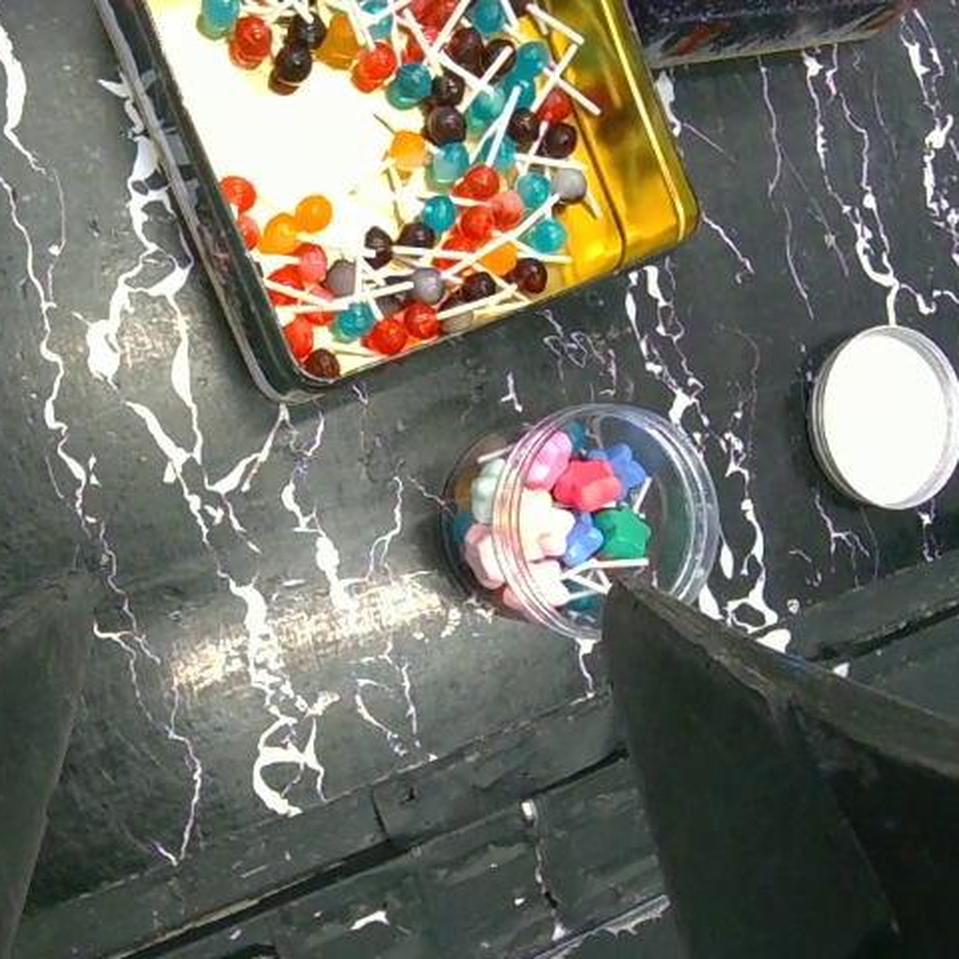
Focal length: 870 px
The distance from the fingertips to the round white lid seen at (888, 418) is 14 inches.
From the viewpoint of this photo, the jar is 12 inches away.
To reach the square gold metal tin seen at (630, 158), the hand has to go right.
The lateral move that lines the hand up with the jar is 2 inches to the right.
The remaining forward travel before the fingers are even with the square gold metal tin is 9 inches.
